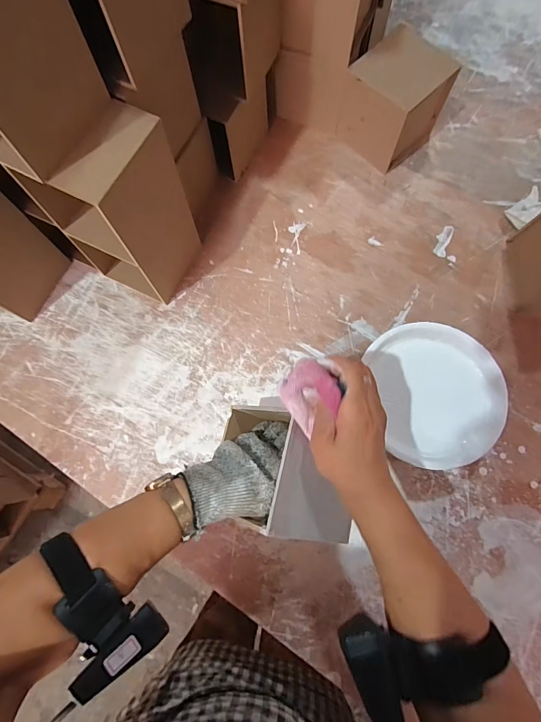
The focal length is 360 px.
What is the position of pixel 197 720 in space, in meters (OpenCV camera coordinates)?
(-0.066, 0.326, 0.330)

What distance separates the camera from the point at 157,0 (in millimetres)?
327

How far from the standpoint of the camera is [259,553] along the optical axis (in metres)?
0.44

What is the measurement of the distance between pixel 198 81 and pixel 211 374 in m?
0.37

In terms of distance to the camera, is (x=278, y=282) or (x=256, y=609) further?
(x=278, y=282)

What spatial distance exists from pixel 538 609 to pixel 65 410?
24.68 inches

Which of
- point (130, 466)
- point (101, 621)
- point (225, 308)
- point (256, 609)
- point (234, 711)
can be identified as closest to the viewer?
point (101, 621)

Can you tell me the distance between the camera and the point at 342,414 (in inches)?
11.52

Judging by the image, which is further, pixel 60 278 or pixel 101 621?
pixel 60 278

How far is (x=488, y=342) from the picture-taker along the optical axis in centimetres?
50.5

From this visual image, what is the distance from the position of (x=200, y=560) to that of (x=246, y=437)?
174 millimetres

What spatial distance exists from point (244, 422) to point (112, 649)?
8.92 inches

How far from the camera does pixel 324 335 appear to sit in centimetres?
51.3

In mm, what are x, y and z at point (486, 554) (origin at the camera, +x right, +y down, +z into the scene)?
(257, 231, 436)

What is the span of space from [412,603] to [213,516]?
0.562ft

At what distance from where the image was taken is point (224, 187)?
22.41 inches

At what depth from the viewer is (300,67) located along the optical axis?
520mm

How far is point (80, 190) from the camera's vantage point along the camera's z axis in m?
0.33

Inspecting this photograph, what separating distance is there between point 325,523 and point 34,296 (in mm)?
491

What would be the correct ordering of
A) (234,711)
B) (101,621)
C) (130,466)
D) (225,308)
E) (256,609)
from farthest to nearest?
1. (225,308)
2. (130,466)
3. (256,609)
4. (234,711)
5. (101,621)

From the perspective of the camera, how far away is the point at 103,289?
0.54m

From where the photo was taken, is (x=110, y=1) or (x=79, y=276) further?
(x=79, y=276)

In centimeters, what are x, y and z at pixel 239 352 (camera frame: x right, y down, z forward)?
(-4.3, -1.2, 50.8)
